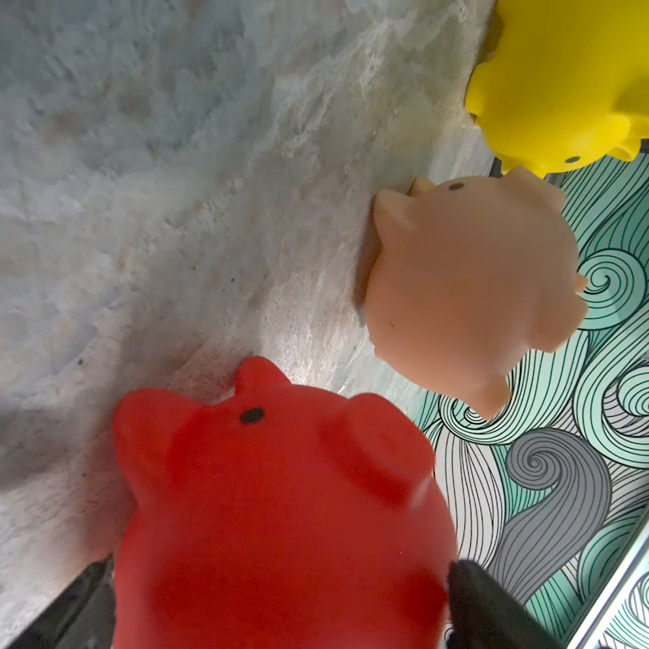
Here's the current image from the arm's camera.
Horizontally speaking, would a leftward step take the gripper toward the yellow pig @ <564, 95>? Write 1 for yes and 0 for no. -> 0
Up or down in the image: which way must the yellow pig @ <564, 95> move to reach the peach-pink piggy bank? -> down
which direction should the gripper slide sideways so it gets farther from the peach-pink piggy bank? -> left
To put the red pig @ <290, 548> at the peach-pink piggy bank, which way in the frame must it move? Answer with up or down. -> up
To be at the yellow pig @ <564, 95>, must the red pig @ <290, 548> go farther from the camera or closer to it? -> farther
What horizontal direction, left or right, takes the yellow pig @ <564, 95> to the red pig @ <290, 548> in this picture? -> left
